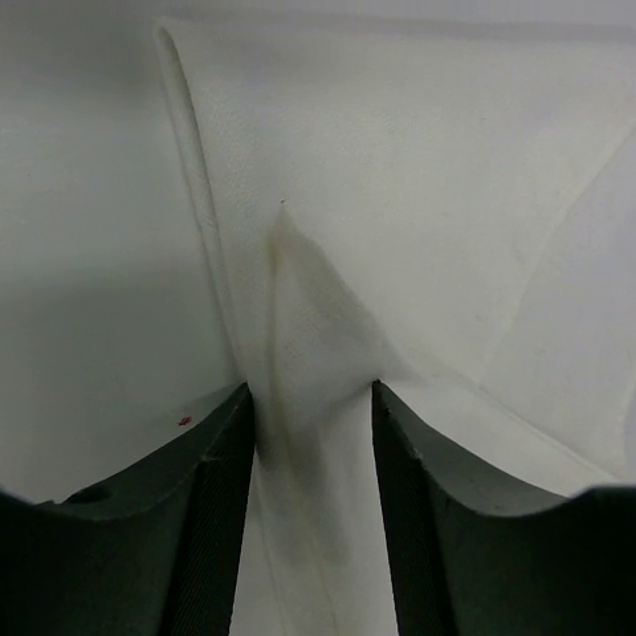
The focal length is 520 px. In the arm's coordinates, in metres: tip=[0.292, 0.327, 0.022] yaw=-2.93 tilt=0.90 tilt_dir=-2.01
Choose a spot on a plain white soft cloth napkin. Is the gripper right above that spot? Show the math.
Plain white soft cloth napkin: at (455, 215)
Spot straight below the gripper: (294, 385)
Offset right in the picture ≈ 0.076 m
Offset up in the picture ≈ 0.049 m
Picture right, in the arm's axes = (cos(yaw), sin(yaw)) = (cos(-2.93), sin(-2.93)) = (-0.978, -0.210)
Picture up, in the arm's axes = (-sin(yaw), cos(yaw)) = (0.210, -0.978)
Move = offset right · picture right + offset up · picture up = 0.076 · (-0.978, -0.210) + 0.049 · (0.210, -0.978) = (-0.064, -0.064) m
Target = tip + move = (0.292, 0.327) + (-0.064, -0.064) = (0.228, 0.263) m
Length of the move = √((-0.064)² + (-0.064)²) = 0.091 m
Lined up (within 0.02 m)? 0.091 ≥ 0.02, so no
